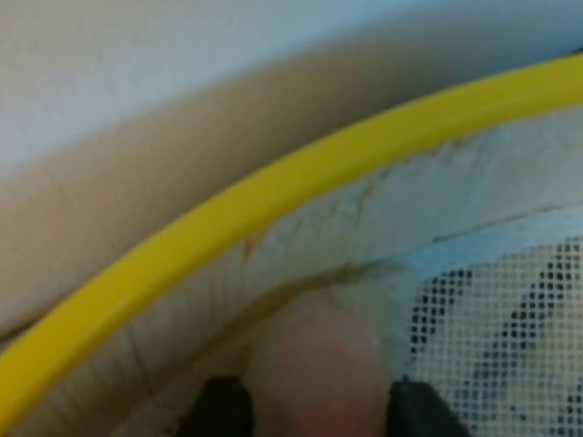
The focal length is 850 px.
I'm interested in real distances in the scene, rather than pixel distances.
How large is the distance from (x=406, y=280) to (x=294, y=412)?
1.16 inches

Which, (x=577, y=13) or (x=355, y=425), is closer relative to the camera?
(x=355, y=425)

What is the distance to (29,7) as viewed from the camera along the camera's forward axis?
0.328 feet

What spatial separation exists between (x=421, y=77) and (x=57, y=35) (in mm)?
74

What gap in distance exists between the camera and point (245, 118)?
13.7 cm

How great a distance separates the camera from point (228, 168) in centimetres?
14.5

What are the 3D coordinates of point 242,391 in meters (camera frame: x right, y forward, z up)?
(-0.006, 0.110, -0.022)

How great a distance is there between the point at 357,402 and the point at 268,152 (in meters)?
0.05

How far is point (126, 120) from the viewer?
0.12 m

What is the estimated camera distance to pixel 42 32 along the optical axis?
10.3cm

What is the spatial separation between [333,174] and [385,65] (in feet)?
0.17

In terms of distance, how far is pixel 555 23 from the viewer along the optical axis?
0.557 feet

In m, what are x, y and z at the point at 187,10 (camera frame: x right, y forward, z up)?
(-0.014, 0.113, 0.027)

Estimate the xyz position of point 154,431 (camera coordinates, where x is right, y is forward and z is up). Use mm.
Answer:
(-19, 115, -29)

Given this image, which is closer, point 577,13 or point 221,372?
point 221,372

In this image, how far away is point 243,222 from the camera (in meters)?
0.10

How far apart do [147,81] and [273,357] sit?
0.137ft

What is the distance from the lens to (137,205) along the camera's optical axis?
139 mm

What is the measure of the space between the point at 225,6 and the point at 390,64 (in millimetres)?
41

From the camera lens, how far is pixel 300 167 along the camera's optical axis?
0.336 ft
